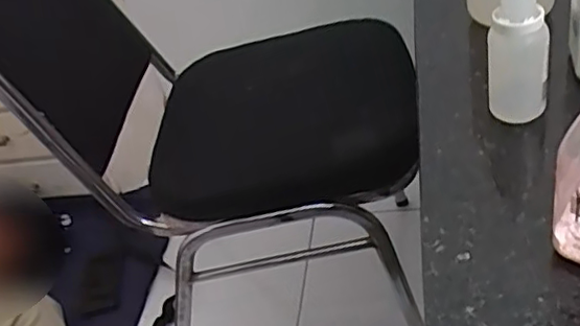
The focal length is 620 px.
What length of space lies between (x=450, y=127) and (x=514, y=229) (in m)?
0.07

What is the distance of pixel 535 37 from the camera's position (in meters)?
0.25

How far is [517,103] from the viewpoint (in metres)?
0.27

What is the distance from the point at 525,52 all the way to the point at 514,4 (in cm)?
2.2

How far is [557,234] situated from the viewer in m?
0.21

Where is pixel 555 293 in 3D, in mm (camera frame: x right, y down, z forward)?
(89, 44, 203)

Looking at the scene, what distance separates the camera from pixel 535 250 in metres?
0.22

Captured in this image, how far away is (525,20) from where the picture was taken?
24.6cm

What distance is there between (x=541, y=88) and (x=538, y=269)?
0.295ft

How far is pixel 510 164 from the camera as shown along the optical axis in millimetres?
258

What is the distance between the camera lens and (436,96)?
1.013 ft

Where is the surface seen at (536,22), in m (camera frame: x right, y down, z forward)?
(0.100, -0.057, 0.247)

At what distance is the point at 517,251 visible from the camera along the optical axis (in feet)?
0.72

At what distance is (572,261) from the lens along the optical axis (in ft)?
0.68

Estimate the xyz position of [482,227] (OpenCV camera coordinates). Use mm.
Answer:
(73, 24, 231)
